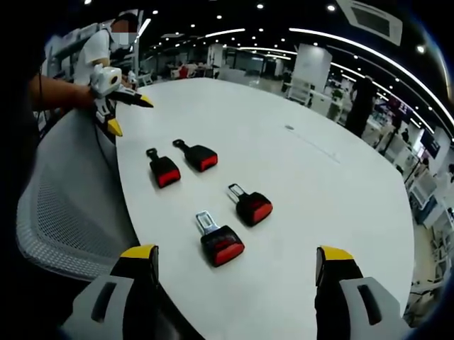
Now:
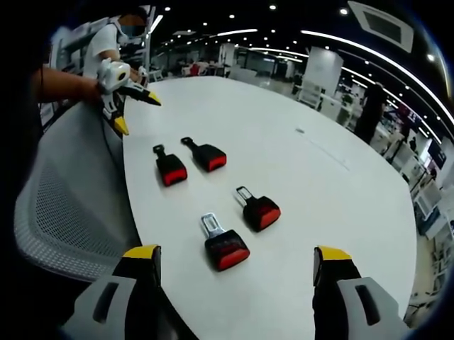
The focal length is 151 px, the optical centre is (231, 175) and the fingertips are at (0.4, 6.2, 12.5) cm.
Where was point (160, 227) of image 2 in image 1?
[156, 225]
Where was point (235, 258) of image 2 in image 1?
[231, 253]
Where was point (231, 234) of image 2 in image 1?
[225, 230]
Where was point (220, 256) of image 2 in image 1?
[216, 251]
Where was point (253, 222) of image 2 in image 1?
[246, 218]
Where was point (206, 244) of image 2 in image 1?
[202, 241]
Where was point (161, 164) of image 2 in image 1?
[155, 167]
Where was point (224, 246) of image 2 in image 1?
[219, 242]
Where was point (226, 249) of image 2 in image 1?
[222, 245]
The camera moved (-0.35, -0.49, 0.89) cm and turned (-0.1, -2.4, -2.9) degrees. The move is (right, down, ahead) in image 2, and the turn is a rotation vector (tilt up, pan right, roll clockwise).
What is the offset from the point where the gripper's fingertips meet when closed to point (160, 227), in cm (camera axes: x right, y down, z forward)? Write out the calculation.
Match in image 1: (156, 225)
Lens distortion: too large to triangulate
Depth ≈ 21.8 cm
Right of the camera ≈ -11.6 cm
Down from the camera ≈ 8.5 cm
From the fingertips = (right, down, depth) - fingertips = (-11.6, 8.5, 21.8) - (0.4, 6.2, 12.5) = (-12.0, 2.3, 9.3) cm
If I closed now, would that point be between the fingertips? no
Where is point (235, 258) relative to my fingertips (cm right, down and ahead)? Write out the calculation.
Match in image 1: (231, 253)
Lens distortion: too large to triangulate
Depth ≈ 18.0 cm
Right of the camera ≈ 0.6 cm
Down from the camera ≈ 11.1 cm
From the fingertips = (right, down, depth) - fingertips = (0.6, 11.1, 18.0) - (0.4, 6.2, 12.5) = (0.2, 4.9, 5.5) cm
If I closed now, would that point be between the fingertips? no
